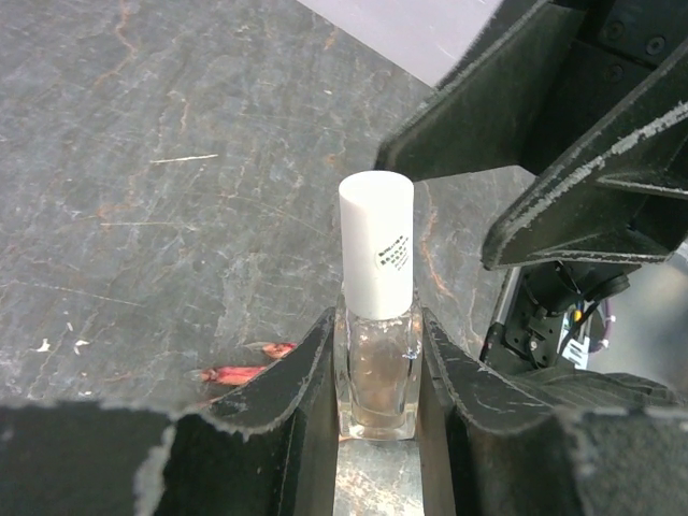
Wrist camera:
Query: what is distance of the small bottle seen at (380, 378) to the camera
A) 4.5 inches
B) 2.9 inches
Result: A) 4.5 inches
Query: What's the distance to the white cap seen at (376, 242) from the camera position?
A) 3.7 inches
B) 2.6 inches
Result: A) 3.7 inches
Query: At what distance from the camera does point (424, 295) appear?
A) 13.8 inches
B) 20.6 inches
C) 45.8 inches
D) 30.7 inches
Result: B) 20.6 inches
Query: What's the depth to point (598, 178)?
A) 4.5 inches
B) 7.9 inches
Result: A) 4.5 inches
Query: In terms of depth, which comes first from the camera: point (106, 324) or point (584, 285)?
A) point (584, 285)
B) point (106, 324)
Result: B) point (106, 324)
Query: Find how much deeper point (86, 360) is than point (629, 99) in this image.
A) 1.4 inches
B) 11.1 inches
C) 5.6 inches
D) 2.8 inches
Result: B) 11.1 inches
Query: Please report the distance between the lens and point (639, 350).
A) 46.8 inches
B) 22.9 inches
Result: B) 22.9 inches
